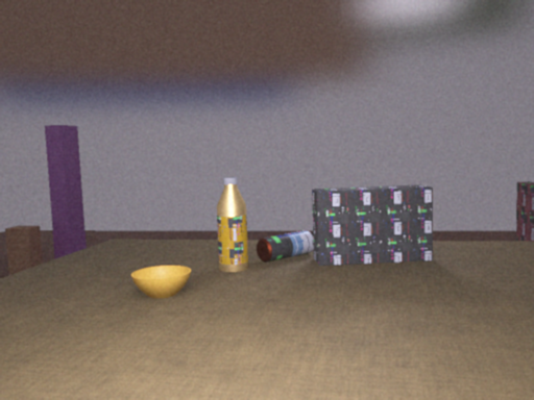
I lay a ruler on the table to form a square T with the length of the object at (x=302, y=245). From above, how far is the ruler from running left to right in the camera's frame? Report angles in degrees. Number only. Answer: 51
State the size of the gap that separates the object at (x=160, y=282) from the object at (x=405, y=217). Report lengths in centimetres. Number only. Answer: 28
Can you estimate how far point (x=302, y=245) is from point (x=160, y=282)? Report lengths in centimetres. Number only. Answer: 40
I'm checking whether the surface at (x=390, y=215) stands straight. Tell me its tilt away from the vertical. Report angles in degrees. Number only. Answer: 0
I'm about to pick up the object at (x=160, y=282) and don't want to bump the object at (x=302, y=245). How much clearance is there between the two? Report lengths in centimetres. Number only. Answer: 22
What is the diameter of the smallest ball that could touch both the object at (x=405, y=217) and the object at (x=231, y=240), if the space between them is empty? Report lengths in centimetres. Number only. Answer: 14
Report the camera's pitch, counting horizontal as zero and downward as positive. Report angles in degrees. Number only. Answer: 6
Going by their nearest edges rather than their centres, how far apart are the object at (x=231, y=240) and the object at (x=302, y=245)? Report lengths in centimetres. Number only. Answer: 4
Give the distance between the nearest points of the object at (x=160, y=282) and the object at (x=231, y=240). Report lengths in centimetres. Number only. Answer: 13
